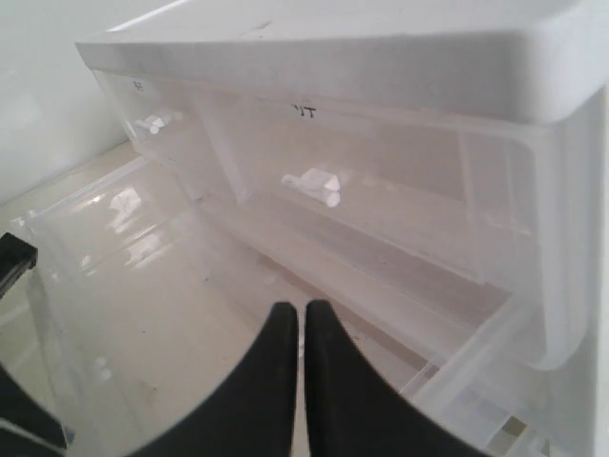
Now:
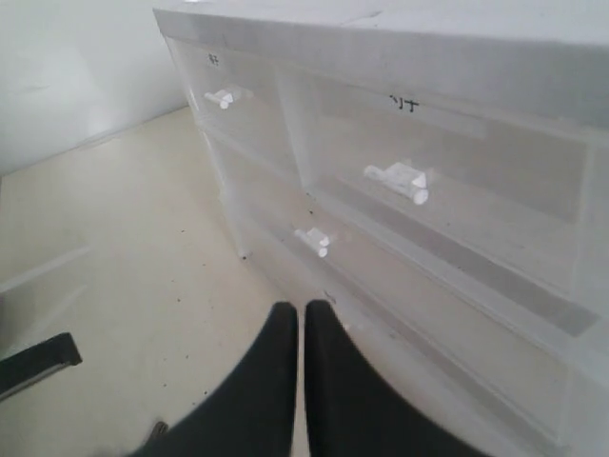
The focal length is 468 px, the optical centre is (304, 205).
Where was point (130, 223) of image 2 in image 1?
[92, 259]
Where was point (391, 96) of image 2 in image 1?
[293, 105]
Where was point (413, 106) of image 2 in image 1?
[312, 111]
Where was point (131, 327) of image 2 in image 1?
[97, 366]
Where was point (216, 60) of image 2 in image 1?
[141, 86]
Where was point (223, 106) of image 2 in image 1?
[153, 131]
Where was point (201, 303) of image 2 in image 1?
[167, 331]
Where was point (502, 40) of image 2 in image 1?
[362, 40]
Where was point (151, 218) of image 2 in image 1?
[113, 251]
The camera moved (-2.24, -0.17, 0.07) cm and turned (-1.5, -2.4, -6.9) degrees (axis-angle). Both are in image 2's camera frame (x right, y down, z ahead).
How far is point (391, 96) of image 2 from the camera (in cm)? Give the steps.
In image 1: (293, 105)
Lens distortion: small
Corrected for the turn = (293, 105) rotated by (1.5, 2.4, 6.9) degrees = (325, 93)
Disparity in x = 325 - 391 = -66 px
Pixels from centre = 325 - 304 = 21 px
Depth = (focal length * move right - pixels from centre * move ahead) / disparity = (468 * (-2.24) - 21 * 0.07) / (-66) = (-1048.32 - 1.47) / (-66) = -1049.79 / (-66) = 15.9 cm
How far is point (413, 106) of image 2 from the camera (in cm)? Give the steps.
In image 1: (312, 111)
Lens distortion: small
Corrected for the turn = (312, 111) rotated by (1.5, 2.4, 6.9) degrees = (344, 101)
Disparity in x = 344 - 413 = -69 px
Pixels from centre = 344 - 304 = 40 px
Depth = (focal length * move right - pixels from centre * move ahead) / disparity = (468 * (-2.24) - 40 * 0.07) / (-69) = (-1048.32 - 2.8) / (-69) = -1051.12 / (-69) = 15.2 cm
